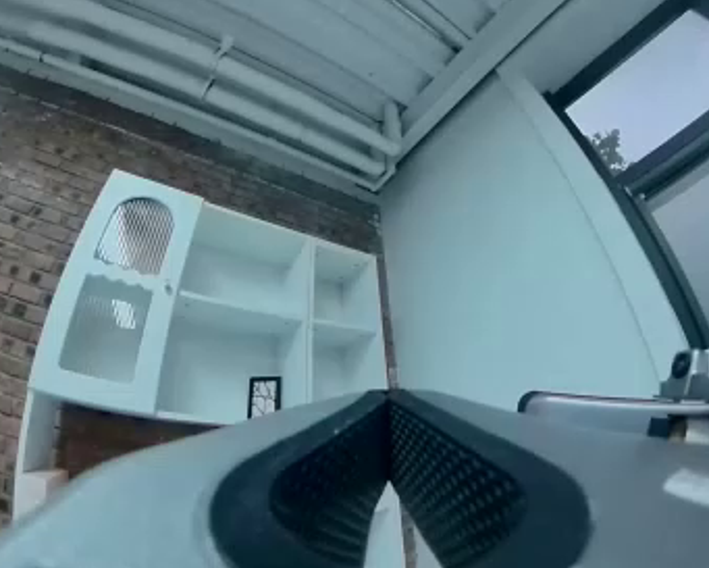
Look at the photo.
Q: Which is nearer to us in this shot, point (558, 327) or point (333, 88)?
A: Point (558, 327)
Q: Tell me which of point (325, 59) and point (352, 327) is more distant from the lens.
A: Point (325, 59)
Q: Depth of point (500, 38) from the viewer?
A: Approx. 1.10 meters
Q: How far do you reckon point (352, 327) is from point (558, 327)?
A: Approx. 0.68 meters
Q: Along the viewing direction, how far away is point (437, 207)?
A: Approx. 1.46 meters
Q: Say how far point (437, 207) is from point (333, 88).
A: Approx. 0.90 meters
